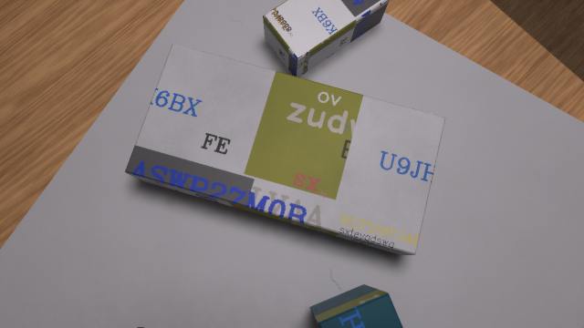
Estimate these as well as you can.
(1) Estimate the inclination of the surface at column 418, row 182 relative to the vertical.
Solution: Approx. 90 degrees.
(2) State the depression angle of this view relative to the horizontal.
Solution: Approx. 78 degrees.
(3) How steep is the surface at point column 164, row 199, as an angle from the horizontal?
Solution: Approx. 0 degrees.
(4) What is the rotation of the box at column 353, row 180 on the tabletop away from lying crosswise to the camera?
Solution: Approx. 16 degrees.
